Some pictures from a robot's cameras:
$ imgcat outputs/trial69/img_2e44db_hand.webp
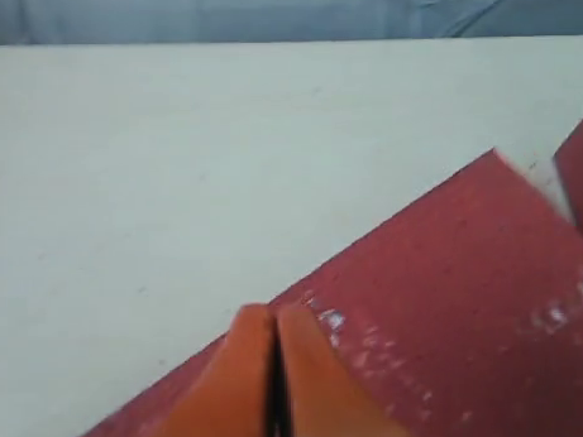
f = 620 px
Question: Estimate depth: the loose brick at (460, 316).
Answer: 25cm or so.

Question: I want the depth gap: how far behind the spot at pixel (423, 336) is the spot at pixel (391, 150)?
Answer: 10cm.

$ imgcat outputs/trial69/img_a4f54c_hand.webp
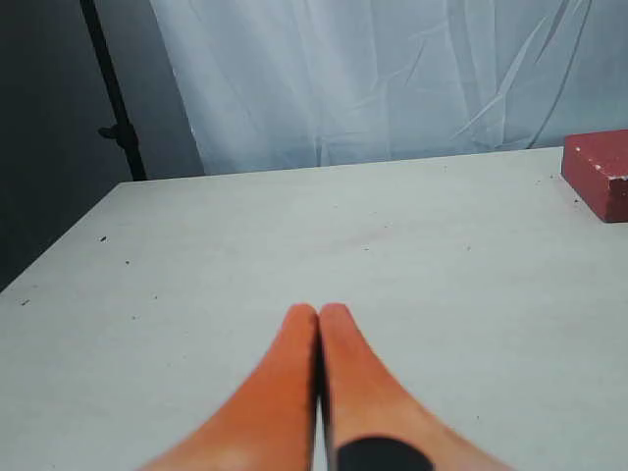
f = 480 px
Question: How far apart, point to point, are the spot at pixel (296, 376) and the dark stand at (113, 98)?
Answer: My estimate is 74cm.

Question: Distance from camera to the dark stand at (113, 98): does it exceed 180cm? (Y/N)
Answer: N

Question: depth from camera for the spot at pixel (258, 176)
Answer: 71cm from the camera.

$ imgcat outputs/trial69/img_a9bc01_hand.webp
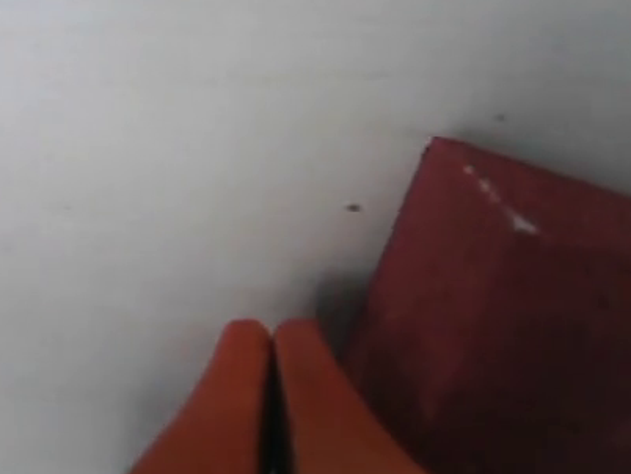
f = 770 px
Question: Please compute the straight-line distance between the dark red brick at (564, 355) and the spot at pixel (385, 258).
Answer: Straight line: 4cm.

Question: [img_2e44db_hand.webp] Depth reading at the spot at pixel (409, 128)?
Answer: Approximately 36cm.

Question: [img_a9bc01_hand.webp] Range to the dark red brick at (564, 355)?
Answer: Somewhere near 10cm.

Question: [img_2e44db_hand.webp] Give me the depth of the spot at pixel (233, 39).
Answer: It's 40cm away.

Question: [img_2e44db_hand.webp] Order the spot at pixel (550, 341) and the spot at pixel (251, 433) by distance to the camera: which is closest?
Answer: That's the spot at pixel (251, 433).

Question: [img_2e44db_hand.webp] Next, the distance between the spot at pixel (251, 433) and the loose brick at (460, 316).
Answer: About 19cm, straight-line.

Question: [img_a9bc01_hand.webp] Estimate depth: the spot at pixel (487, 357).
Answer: About 10cm from the camera.

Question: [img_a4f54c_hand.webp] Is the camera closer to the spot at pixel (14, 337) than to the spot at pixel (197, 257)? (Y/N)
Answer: Y

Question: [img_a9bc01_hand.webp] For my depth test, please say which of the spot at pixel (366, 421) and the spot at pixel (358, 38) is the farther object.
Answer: The spot at pixel (358, 38), by depth.

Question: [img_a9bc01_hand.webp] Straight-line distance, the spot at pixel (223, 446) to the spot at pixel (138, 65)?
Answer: Around 7cm, point to point.

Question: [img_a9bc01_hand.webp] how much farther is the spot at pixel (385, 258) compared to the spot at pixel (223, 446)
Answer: About 6cm further away.

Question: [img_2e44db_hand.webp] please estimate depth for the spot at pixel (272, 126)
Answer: Close to 35cm.

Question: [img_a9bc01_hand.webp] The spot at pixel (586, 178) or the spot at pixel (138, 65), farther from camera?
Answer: The spot at pixel (586, 178), by depth.

